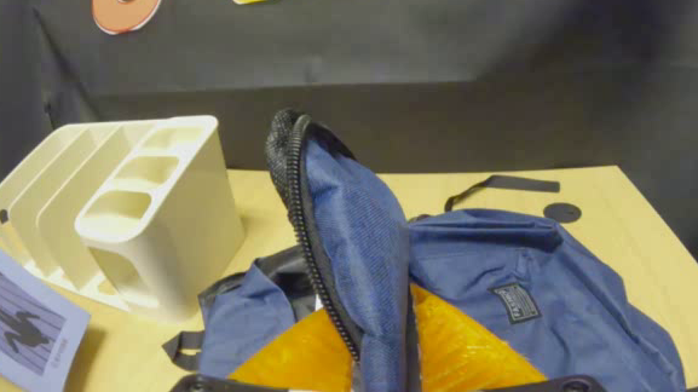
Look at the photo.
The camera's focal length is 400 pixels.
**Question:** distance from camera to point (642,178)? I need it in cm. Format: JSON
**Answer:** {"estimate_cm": 54.1}

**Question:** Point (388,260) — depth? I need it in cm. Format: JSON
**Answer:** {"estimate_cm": 13.4}

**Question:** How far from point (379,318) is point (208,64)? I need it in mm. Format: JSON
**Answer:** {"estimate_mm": 712}

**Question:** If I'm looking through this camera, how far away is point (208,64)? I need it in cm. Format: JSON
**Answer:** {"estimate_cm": 68.5}

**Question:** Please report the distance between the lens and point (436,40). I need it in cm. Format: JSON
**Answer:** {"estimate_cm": 52.8}

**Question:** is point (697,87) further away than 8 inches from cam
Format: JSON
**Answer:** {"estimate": true}

